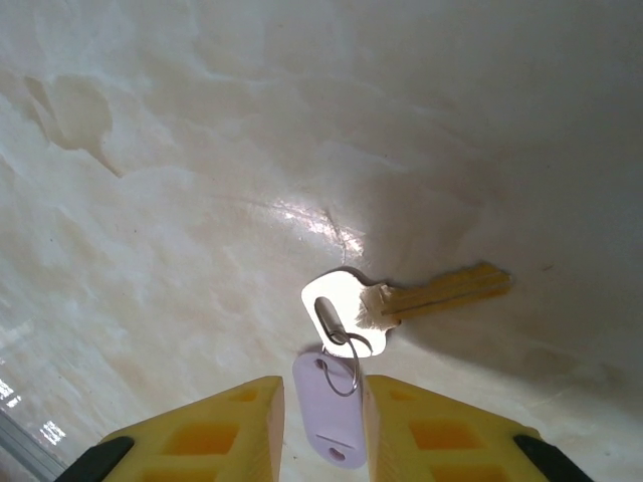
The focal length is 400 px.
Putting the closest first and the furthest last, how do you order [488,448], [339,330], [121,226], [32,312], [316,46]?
[488,448] < [316,46] < [339,330] < [121,226] < [32,312]

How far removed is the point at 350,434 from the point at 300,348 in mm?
34

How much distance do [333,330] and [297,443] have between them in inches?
2.30

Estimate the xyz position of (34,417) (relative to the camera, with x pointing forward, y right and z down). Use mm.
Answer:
(276, -202, 121)

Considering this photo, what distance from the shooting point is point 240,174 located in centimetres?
10.5

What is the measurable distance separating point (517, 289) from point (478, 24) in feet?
0.173

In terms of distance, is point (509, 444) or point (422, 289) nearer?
point (509, 444)

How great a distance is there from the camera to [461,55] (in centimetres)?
7.2

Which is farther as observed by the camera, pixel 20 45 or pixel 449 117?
pixel 20 45

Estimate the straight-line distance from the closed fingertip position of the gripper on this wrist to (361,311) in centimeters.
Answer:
2.4

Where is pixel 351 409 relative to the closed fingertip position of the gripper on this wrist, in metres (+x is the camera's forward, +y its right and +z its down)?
(0.030, 0.009, 0.016)

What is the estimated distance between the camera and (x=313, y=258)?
0.348 ft

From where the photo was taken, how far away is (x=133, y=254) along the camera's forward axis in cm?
14.3

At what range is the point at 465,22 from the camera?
0.069 metres

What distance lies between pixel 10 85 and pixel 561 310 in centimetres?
18.0

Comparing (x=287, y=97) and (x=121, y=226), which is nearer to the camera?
(x=287, y=97)

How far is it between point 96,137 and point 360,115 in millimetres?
90

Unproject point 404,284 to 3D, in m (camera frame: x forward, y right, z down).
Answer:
(0.097, 0.020, 0.010)

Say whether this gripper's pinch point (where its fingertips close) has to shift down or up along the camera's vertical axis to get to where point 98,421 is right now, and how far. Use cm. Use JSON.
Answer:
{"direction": "down", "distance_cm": 6.6}

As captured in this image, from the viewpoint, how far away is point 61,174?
143 mm

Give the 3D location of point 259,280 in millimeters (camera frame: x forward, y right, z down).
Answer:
(119, -19, 11)

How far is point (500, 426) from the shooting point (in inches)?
2.60

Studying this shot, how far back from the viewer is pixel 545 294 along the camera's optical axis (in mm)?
82

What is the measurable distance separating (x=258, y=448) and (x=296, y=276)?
54mm

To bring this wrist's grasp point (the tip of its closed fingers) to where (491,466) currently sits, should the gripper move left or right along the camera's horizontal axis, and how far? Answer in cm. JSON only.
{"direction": "right", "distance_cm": 2.4}

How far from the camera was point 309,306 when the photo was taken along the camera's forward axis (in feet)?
0.370

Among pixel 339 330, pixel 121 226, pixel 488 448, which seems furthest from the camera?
pixel 121 226
